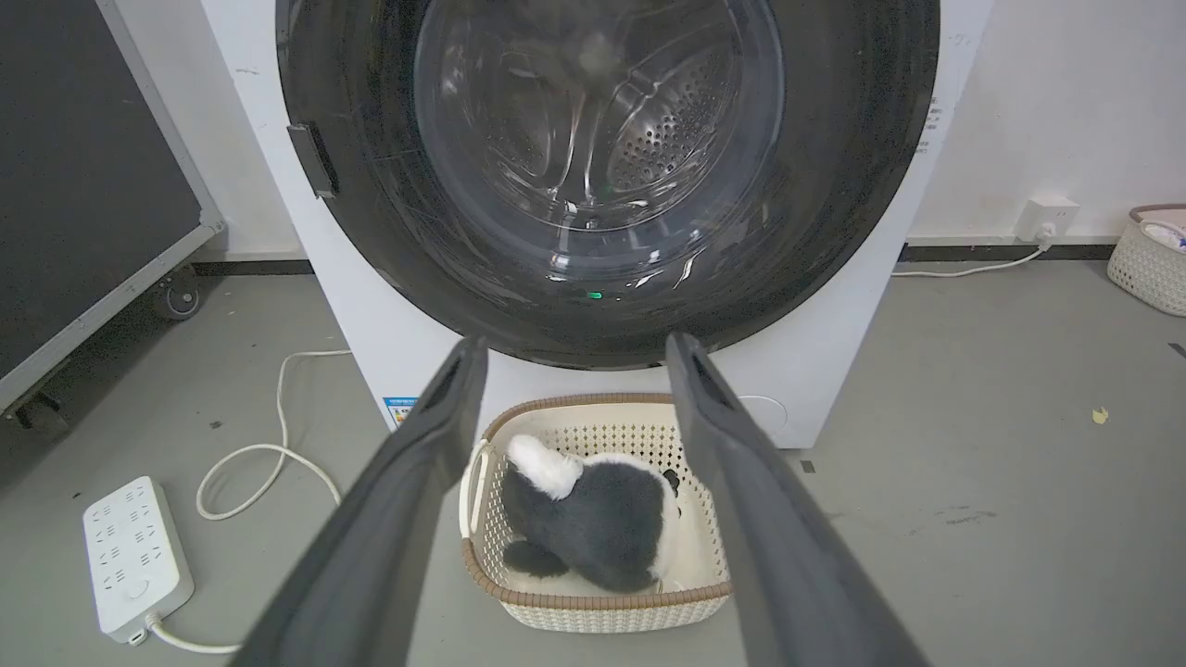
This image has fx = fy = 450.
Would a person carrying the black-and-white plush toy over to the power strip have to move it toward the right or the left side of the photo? left
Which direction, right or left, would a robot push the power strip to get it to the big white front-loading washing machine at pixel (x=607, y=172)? right
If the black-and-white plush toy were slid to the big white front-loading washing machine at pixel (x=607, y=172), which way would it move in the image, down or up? up
